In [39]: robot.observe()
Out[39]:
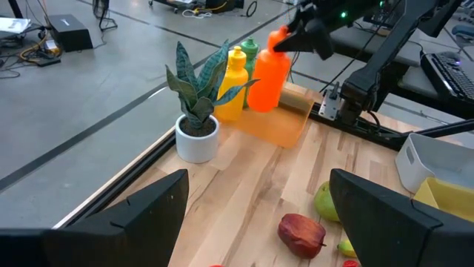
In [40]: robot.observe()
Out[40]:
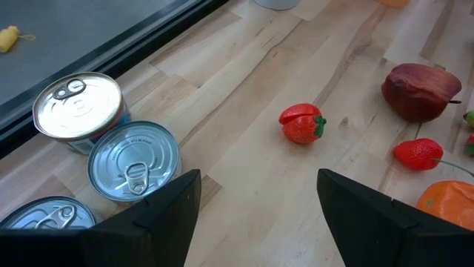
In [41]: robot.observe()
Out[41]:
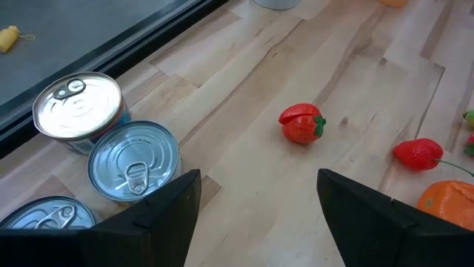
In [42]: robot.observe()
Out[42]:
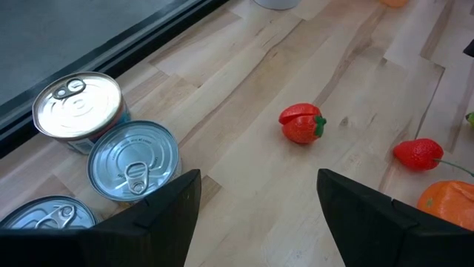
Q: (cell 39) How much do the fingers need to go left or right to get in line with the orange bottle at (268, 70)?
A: Right by 4.9 cm.
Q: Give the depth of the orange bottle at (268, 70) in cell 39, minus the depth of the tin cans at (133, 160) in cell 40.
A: 26.8 cm.
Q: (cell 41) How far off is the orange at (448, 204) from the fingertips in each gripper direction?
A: Right by 17.7 cm, down by 7.5 cm and forward by 8.3 cm.
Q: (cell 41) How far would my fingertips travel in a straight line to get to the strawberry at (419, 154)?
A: Around 23.7 cm.
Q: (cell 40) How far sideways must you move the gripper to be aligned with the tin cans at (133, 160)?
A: Left by 11.3 cm.
